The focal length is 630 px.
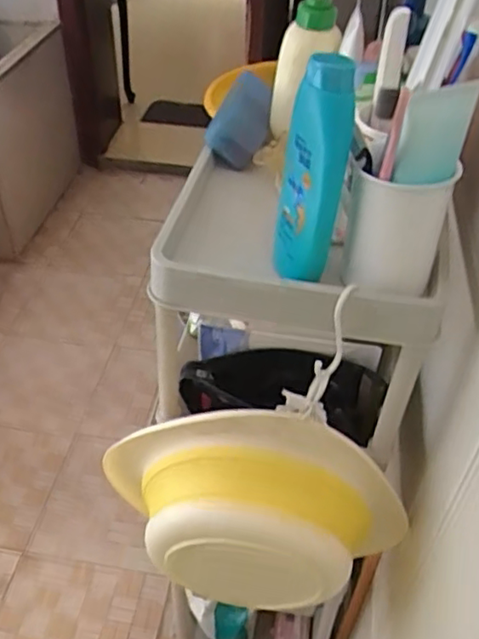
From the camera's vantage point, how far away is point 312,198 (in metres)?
0.456

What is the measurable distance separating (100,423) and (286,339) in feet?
3.543

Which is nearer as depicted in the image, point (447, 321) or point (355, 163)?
point (355, 163)

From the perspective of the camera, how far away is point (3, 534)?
1.286 m

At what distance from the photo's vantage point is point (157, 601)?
1.189 metres

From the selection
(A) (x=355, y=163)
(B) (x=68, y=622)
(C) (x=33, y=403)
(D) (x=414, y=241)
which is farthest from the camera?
(C) (x=33, y=403)

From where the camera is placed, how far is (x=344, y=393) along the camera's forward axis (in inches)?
27.47

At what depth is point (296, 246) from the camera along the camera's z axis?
0.487m

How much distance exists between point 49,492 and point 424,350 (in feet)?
3.565

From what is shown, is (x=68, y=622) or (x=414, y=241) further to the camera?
(x=68, y=622)

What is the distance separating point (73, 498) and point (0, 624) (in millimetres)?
330

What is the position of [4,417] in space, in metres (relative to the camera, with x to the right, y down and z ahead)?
(-0.564, 0.235, 1.504)

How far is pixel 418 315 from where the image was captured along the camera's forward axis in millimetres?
464

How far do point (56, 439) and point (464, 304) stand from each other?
3.855 feet

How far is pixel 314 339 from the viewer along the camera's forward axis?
65.5 cm

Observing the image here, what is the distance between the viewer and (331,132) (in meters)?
0.424

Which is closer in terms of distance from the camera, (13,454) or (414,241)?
(414,241)

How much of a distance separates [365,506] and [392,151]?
1.050 ft

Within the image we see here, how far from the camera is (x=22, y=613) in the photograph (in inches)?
44.78

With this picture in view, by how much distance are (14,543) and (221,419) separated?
92.3 centimetres

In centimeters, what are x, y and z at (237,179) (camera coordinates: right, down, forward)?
(-0.2, -13.8, 63.1)

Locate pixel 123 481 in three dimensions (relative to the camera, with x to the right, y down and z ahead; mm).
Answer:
(-114, 159, 617)

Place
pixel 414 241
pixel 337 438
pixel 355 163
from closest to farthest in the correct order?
pixel 355 163
pixel 414 241
pixel 337 438
